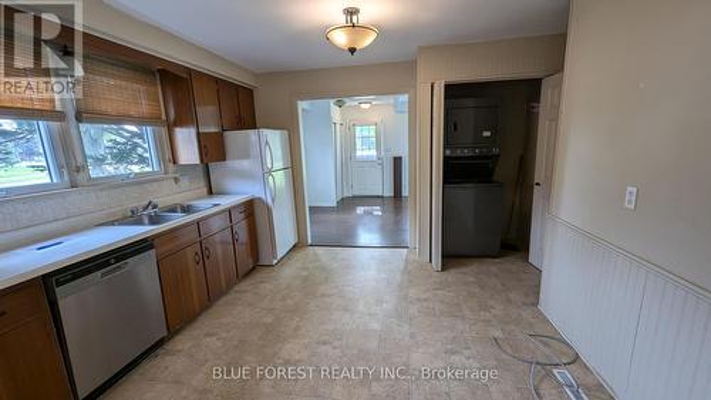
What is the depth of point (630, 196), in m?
1.531
